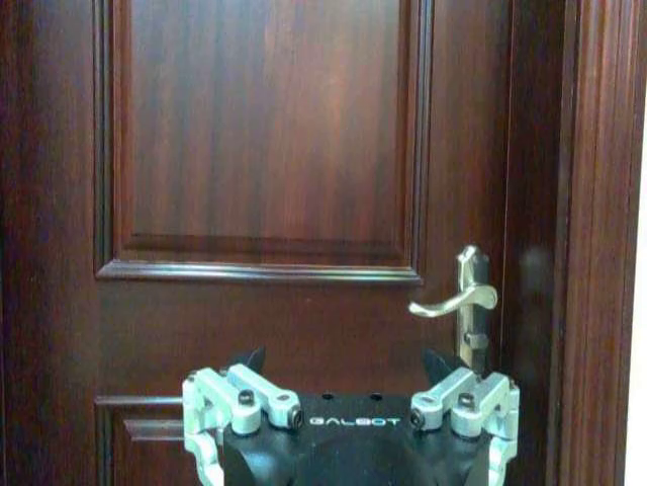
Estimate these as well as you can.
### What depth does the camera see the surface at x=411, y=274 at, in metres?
Estimated at 0.457m.

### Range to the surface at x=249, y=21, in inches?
Depth: 17.0in.

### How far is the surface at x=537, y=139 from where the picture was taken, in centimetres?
Somewhere near 40.2cm.

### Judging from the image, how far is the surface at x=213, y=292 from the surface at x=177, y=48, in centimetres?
About 24.4cm, straight-line.

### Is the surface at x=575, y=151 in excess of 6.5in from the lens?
yep

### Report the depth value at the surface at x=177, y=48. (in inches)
It's 16.9in away.

